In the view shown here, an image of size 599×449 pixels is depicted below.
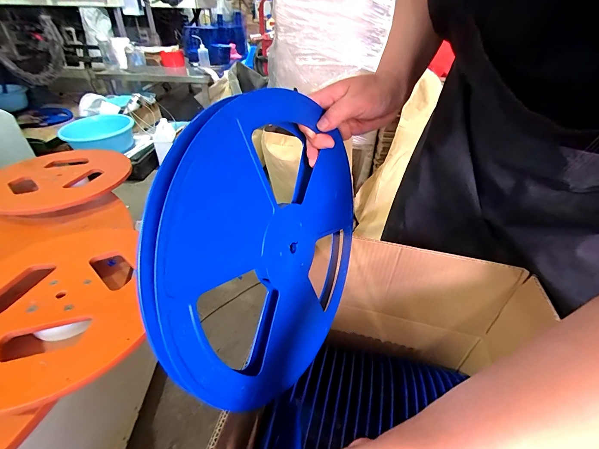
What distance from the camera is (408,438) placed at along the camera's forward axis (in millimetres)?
197

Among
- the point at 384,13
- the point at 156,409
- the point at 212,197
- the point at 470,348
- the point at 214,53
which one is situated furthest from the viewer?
the point at 214,53

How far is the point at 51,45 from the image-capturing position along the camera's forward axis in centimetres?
155.5

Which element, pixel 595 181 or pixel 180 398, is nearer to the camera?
pixel 595 181

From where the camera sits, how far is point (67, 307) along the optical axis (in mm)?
363

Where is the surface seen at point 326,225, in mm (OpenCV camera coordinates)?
(37, 1, 396)

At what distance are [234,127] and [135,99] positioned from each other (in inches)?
73.14

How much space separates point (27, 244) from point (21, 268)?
58mm

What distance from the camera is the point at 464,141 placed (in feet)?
1.432

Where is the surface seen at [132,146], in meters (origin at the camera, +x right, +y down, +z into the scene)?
(-0.893, -0.417, 1.551)

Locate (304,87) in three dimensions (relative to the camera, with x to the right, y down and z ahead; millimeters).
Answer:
(21, -539, 1142)

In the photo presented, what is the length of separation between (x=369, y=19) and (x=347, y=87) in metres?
0.955

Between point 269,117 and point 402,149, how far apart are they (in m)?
0.935

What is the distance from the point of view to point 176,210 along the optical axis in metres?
0.205

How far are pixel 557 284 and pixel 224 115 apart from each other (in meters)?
0.454

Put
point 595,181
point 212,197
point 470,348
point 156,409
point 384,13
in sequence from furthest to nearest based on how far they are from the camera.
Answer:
point 384,13
point 156,409
point 470,348
point 595,181
point 212,197

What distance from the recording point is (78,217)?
566 mm

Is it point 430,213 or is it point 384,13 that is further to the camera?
point 384,13

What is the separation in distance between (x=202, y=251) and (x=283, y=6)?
1088 millimetres

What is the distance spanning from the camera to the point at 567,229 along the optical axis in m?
0.351

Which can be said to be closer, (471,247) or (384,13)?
(471,247)

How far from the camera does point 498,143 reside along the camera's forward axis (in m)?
0.406

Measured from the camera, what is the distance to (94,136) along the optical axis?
4.888 feet
